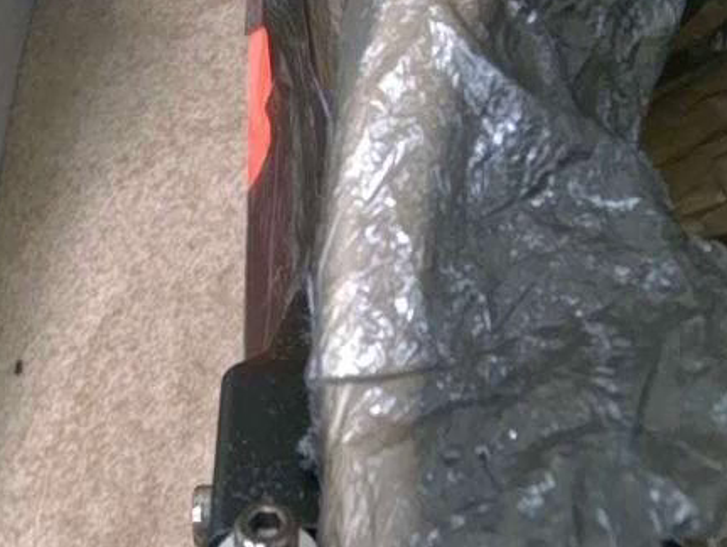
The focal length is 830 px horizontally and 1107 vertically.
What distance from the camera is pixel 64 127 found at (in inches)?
32.36

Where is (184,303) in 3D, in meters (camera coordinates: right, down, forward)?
(-0.150, 0.019, 0.672)

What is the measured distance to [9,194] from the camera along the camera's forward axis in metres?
0.785

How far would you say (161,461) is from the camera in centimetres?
59.8

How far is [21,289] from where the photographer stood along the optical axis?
0.714m

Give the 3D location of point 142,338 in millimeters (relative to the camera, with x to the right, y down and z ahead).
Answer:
(-183, 40, 661)

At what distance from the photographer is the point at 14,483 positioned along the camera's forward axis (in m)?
0.611

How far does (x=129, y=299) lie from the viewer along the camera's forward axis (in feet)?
2.247

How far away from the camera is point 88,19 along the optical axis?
2.996ft

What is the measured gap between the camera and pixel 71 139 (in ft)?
2.660

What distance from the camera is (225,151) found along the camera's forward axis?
757 mm
